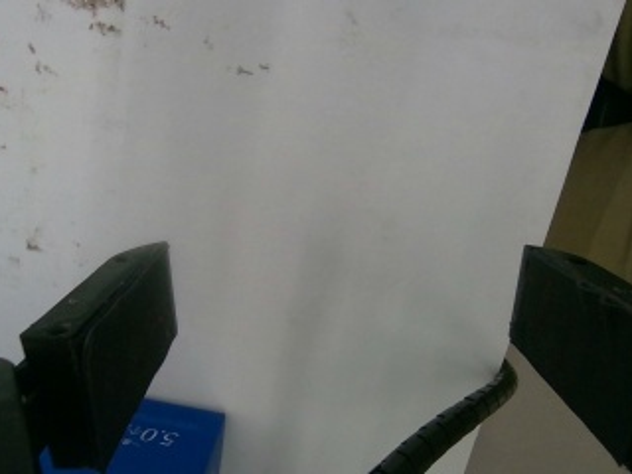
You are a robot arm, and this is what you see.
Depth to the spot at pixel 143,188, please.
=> Maybe 21.5 centimetres.
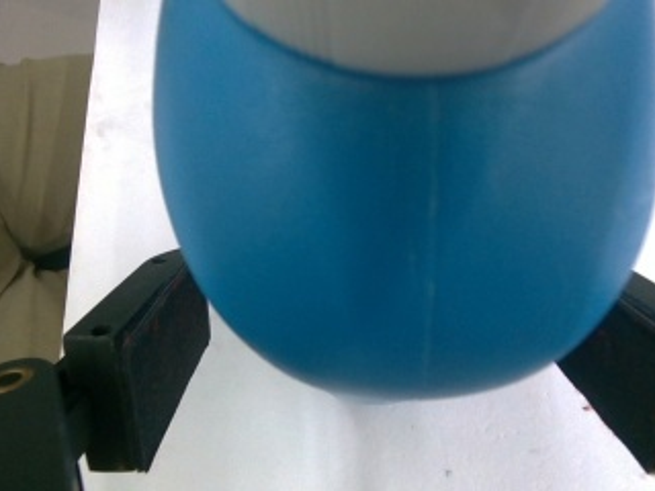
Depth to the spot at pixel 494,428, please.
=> Maybe 18.1 centimetres.
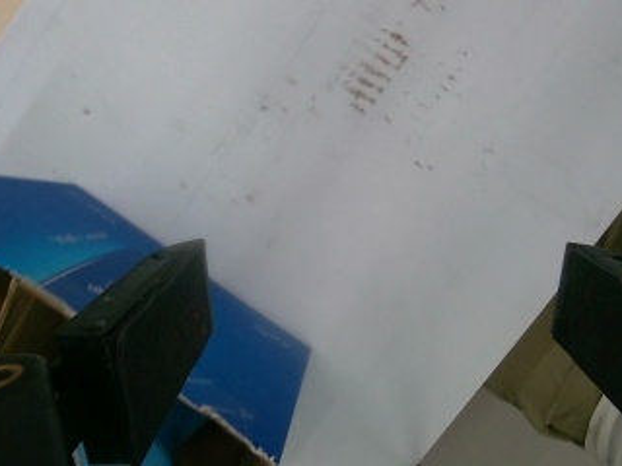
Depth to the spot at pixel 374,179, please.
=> Maybe 35.4 centimetres.
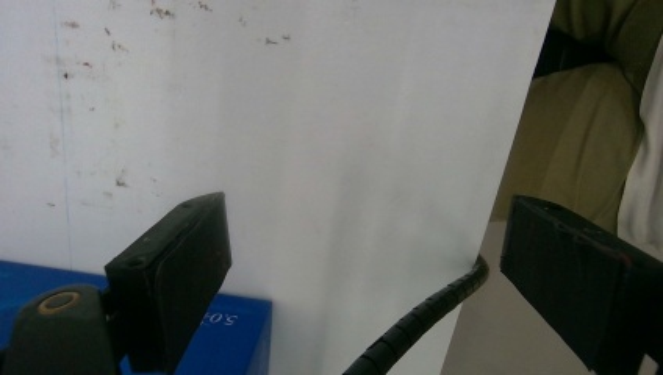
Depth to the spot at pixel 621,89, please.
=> Maybe 31.0 centimetres.
